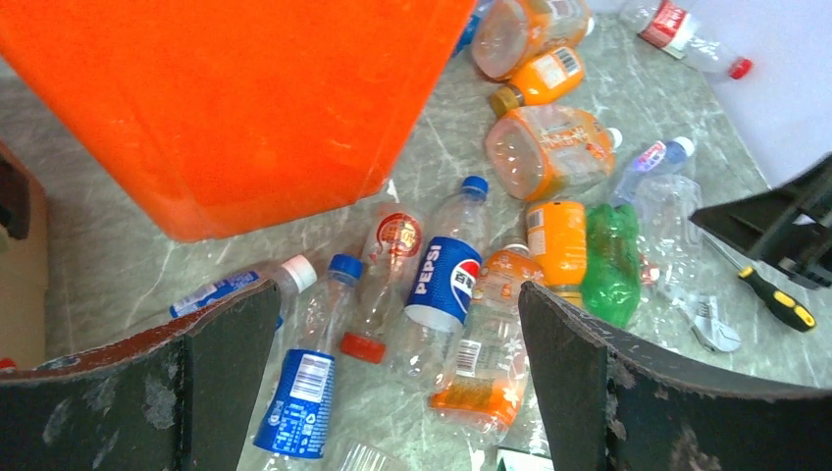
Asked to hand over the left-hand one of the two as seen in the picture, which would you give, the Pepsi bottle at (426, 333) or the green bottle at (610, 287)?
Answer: the Pepsi bottle
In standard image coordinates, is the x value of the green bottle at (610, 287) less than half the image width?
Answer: no
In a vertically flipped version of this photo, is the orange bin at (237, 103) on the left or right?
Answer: left
